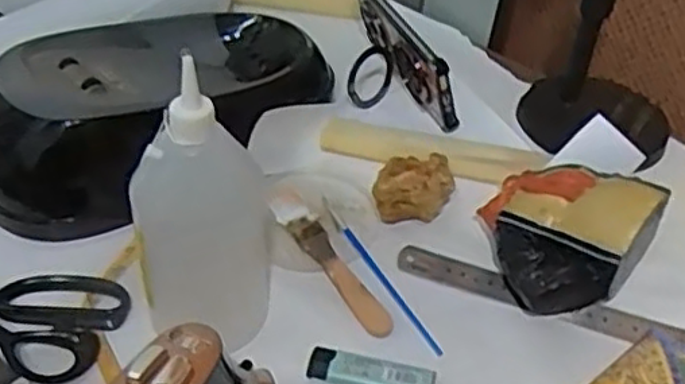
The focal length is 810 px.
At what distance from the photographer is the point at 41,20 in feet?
1.937

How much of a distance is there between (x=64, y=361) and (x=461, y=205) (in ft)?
1.018

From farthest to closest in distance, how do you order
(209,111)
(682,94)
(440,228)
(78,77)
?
(682,94)
(440,228)
(78,77)
(209,111)

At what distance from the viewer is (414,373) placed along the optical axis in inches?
19.81

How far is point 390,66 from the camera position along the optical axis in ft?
2.334

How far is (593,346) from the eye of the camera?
53.5cm

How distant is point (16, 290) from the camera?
52.7 cm

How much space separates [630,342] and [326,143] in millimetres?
272

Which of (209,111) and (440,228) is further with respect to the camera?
(440,228)

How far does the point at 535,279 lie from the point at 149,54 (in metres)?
0.345

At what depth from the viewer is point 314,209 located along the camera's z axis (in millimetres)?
601

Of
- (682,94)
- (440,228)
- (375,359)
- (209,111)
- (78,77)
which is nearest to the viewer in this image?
(209,111)

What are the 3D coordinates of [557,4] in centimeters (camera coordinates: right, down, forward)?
(20.6, -17.9, 77.6)

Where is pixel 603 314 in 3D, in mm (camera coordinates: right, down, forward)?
(180, 85, 563)

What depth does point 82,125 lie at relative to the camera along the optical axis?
53.9 centimetres

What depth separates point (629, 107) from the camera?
71.0cm

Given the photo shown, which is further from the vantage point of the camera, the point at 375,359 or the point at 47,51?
the point at 47,51

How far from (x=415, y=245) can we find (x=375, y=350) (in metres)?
0.107

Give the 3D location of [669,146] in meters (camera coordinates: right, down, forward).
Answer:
(0.275, -0.039, 0.685)

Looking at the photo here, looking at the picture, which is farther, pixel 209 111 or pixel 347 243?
pixel 347 243

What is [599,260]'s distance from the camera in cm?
52.9

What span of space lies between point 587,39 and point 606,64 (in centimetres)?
10.8

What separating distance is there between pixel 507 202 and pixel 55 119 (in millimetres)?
314
